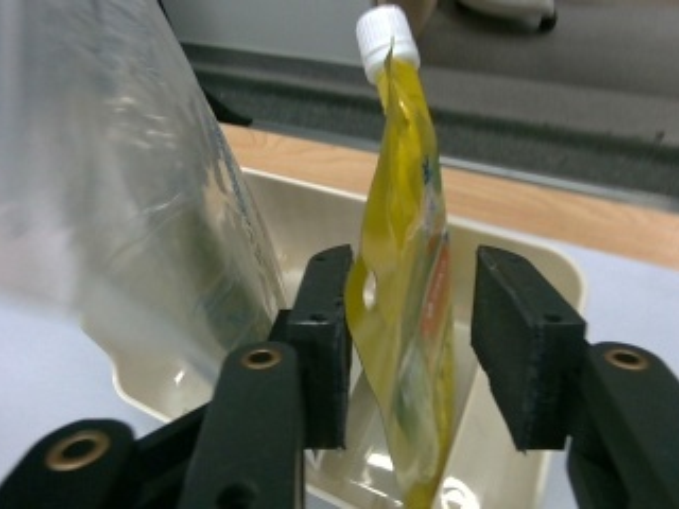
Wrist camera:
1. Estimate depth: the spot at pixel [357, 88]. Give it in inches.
Approx. 59.4 in
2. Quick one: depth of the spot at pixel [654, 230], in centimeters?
Approx. 34.6 cm
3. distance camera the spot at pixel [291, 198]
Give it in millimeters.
Approx. 287 mm
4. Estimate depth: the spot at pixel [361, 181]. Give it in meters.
Approx. 0.425 m
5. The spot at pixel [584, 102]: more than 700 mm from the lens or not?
Yep
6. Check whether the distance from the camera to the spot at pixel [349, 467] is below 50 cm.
Yep
